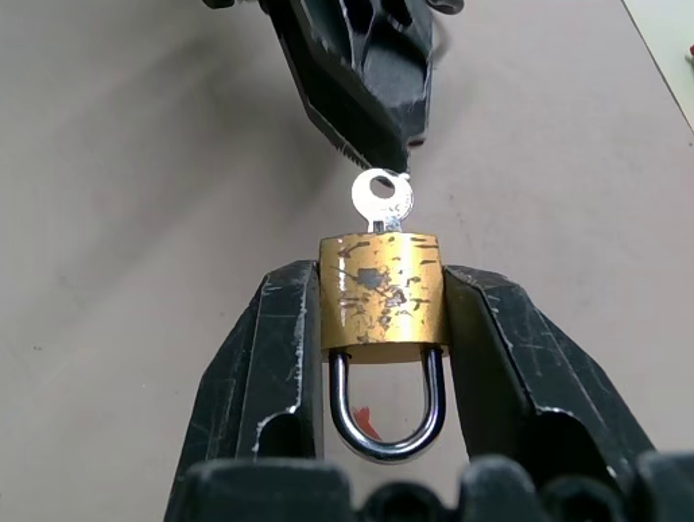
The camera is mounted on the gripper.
### Judging by depth only, is the point at (297, 70) nearer to the viewer than the point at (636, 8)? True or false?
True

### Hey, which is nearer the camera, the point at (413, 66) or the point at (167, 247)?
point at (413, 66)

### Ranking the point at (532, 151) and the point at (297, 8) by distance from the camera, which comes out farther?
point at (532, 151)

### Using depth, how far is the point at (636, 8) from the point at (532, 151), in centimeters? Leave out the unit.
17.4

